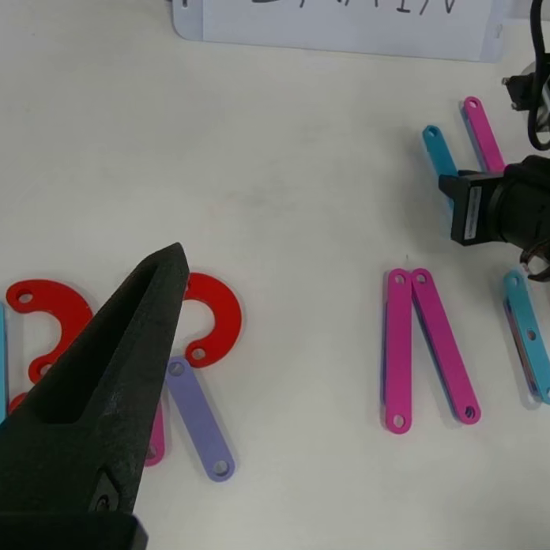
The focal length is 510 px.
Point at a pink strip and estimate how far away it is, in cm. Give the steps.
Location: (398, 279)
Opposite edges: (397, 269), (397, 433)
Apparent span = 433 - 269 = 164 px
Physical span: about 12.8 cm
Distance = focal length * physical span / apparent span = 510 * 12.8 / 164 = 39.8 cm
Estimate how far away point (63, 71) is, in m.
0.399
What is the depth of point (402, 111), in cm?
49.8
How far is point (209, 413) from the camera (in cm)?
33.4
